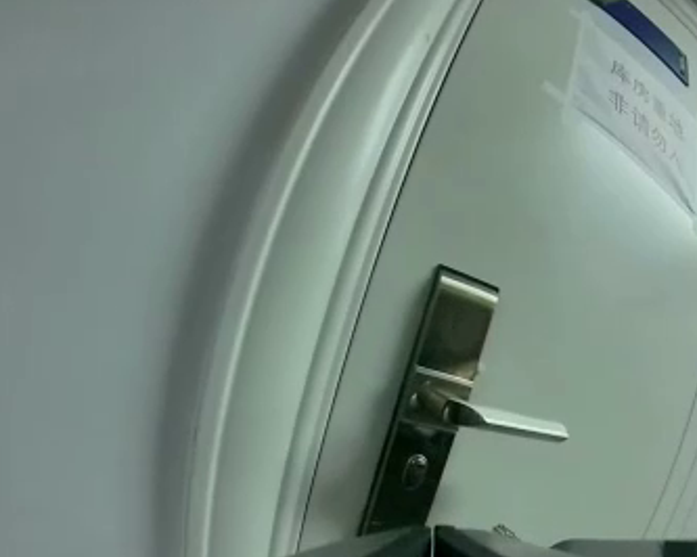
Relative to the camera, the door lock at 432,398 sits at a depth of 272 millimetres.
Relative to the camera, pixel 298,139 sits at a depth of 286 millimetres.
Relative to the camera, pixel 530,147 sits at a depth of 335 millimetres.
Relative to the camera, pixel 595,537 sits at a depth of 257 millimetres.
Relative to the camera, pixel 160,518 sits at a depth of 248 millimetres.
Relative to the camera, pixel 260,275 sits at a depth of 272 millimetres.
